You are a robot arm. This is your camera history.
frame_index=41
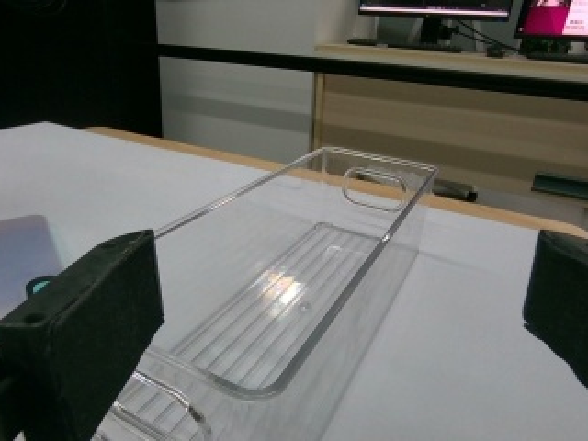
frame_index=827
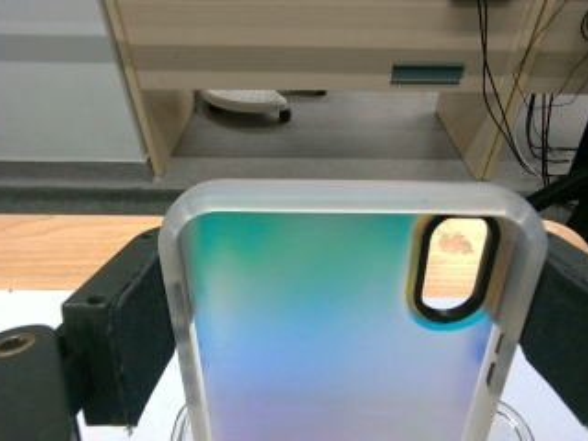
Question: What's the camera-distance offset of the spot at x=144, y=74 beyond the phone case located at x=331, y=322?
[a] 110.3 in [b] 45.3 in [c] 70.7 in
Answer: b

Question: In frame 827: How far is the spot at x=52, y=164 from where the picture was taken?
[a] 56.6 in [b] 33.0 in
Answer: a

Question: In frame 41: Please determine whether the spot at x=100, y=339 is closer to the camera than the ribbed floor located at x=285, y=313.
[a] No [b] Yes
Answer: b

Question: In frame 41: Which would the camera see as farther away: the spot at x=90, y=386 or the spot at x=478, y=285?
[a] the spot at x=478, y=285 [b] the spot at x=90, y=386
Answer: a

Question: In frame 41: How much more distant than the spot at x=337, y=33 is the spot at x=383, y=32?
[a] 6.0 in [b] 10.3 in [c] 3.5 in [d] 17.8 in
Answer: d

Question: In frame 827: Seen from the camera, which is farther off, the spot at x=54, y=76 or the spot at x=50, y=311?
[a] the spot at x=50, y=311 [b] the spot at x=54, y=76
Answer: b

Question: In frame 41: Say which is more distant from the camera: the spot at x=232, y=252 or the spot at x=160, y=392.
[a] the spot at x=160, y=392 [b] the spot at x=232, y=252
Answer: b

